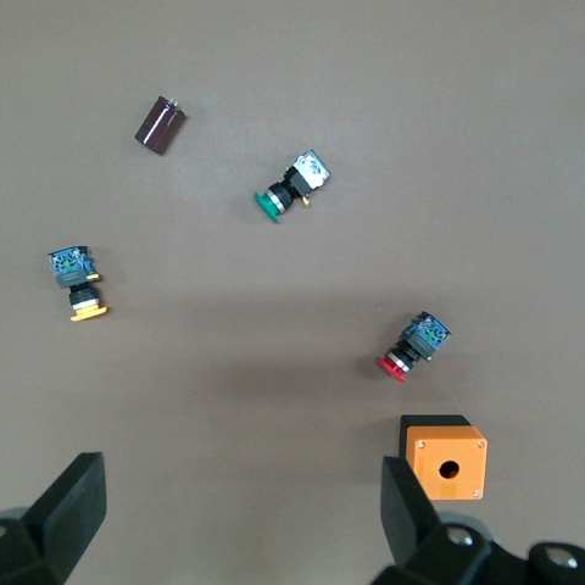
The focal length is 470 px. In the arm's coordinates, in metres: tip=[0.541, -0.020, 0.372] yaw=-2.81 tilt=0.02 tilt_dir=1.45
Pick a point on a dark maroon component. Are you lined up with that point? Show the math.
Dark maroon component: at (166, 118)
Going straight down, the gripper lands at: (269, 302)
Error right in the picture ≈ -0.102 m
Error up in the picture ≈ 0.195 m
Picture right, in the arm's axes = (cos(yaw), sin(yaw)) = (cos(-2.81), sin(-2.81)) = (-0.946, -0.326)
Picture up, in the arm's axes = (-sin(yaw), cos(yaw)) = (0.326, -0.946)
Move = error right × picture right + error up × picture up = -0.102 × (-0.946, -0.326) + 0.195 × (0.326, -0.946) = (0.160, -0.151) m
Target = tip + move = (0.541, -0.020) + (0.160, -0.151) = (0.701, -0.171) m
Distance to move = √(0.160² + (-0.151)²) = 0.220 m
Lined up (within 0.02 m)? 0.220 ≥ 0.02, so no
